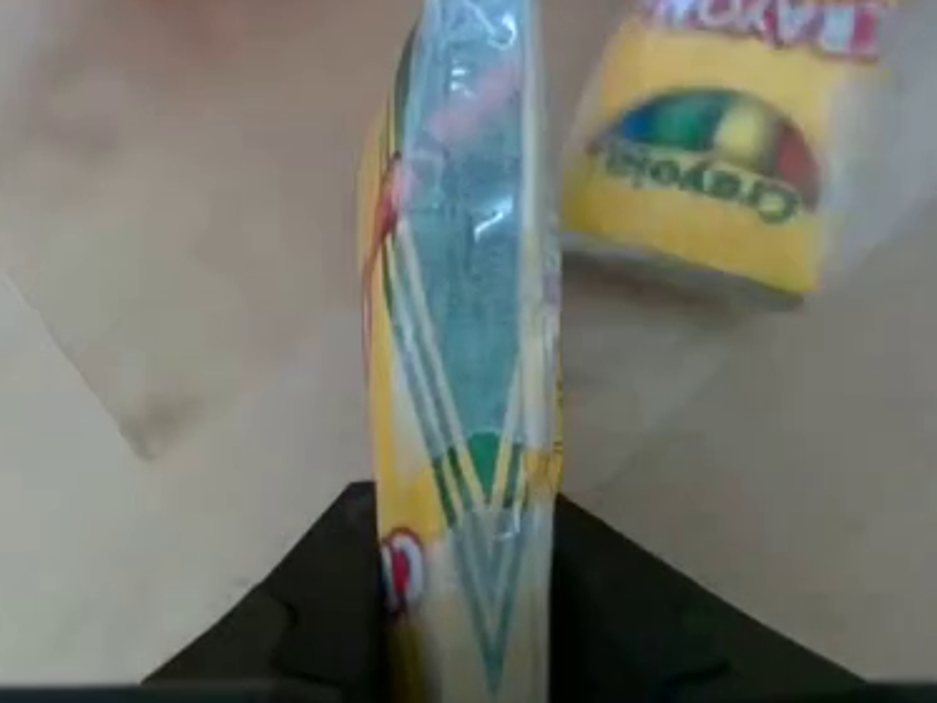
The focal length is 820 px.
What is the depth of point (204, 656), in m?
0.063
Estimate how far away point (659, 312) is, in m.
0.116
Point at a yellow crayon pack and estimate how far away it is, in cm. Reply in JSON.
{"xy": [704, 189], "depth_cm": 9.6}
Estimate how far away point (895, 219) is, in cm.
11.1
